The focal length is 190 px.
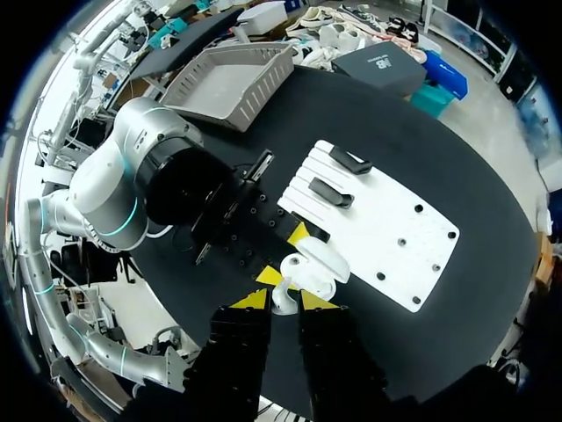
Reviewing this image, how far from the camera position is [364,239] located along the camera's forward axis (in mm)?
259

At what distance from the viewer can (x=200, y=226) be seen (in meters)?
0.17

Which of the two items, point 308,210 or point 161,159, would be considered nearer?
point 161,159

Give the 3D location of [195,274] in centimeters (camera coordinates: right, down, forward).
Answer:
(-19.0, 11.4, 35.0)

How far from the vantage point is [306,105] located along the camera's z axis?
1.044 ft

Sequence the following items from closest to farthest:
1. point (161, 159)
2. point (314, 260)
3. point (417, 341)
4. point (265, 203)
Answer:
point (161, 159) < point (314, 260) < point (265, 203) < point (417, 341)

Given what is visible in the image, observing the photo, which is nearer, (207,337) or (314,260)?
(314,260)

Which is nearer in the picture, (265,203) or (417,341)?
(265,203)

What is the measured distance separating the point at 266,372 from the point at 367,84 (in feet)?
2.08

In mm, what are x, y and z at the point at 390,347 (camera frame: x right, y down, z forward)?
(184, 221, 228)

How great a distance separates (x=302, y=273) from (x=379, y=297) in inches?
7.48

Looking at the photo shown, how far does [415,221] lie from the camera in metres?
0.24

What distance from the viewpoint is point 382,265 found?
9.70 inches

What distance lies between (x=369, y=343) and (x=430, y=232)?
209 mm

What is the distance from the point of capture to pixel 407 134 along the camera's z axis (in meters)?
0.26

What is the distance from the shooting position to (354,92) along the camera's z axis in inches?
11.52

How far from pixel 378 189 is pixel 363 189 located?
0.02 metres

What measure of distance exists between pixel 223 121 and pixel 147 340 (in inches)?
98.78

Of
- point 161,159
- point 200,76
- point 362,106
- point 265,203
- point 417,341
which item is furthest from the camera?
point 200,76

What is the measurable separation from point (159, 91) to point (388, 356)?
2951 millimetres

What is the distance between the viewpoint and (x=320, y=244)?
0.433 ft

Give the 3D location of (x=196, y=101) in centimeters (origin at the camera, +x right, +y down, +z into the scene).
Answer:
(-26.3, -35.5, 42.1)

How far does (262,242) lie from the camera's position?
6.20 inches
